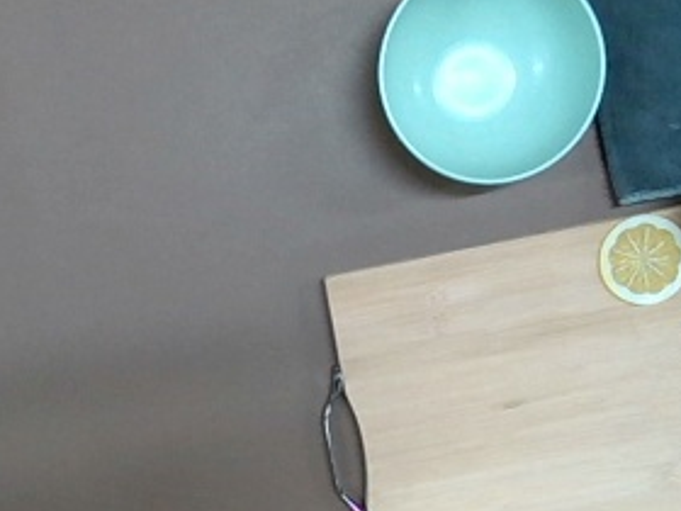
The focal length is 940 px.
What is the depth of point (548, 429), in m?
0.62
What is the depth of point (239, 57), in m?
0.61
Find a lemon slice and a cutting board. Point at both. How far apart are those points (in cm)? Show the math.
Lemon slice: pixel (645, 254), depth ≈ 60.3 cm
Cutting board: pixel (536, 412), depth ≈ 62.2 cm
Offset in the image plane ≈ 12.2 cm
Depth offset = 62.2 - 60.3 = 1.9 cm
Total distance = sqrt(offset in the image plane^2 + depth offset^2) = sqrt(12.2^2 + 1.9^2) = 12.3 cm
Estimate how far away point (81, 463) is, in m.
0.65
